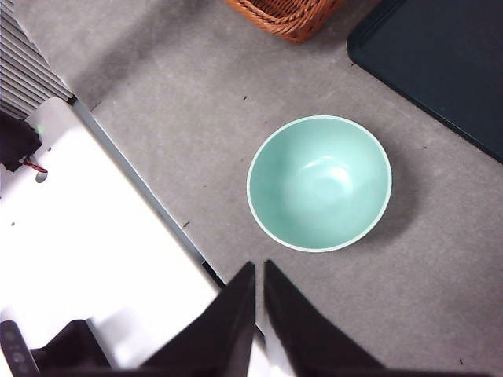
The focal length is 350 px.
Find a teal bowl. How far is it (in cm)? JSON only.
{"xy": [318, 182], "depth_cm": 34.8}
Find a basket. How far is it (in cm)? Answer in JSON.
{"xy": [294, 20], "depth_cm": 34.4}
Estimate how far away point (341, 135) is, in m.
0.32
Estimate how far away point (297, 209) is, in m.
0.34
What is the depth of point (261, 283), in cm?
33.8
